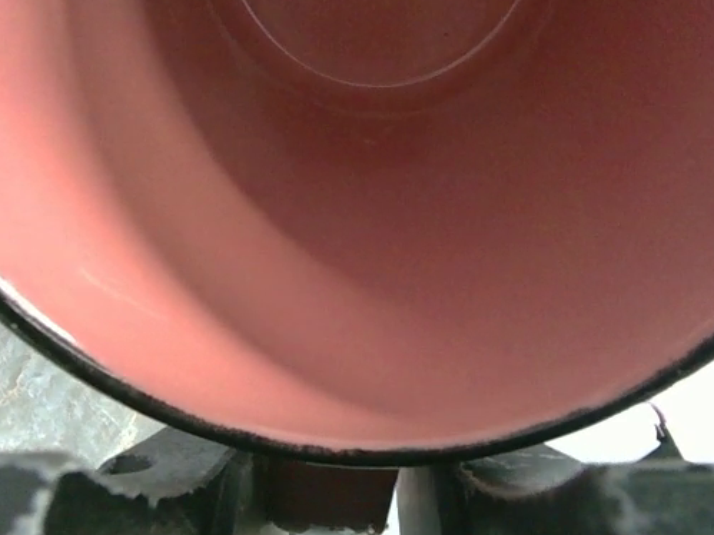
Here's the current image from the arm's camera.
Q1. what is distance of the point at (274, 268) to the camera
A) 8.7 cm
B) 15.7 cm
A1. A)

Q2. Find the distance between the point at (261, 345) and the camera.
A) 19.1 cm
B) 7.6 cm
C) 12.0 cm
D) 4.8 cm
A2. B)

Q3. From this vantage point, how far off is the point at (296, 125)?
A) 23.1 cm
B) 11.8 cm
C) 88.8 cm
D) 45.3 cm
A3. B)

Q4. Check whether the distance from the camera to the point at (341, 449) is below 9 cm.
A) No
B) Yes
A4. B)

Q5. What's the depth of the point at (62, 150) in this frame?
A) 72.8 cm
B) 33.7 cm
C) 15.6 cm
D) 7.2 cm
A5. D)

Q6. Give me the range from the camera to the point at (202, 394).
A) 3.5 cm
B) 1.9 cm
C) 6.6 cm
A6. C)

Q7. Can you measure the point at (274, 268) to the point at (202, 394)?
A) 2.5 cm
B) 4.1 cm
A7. A)

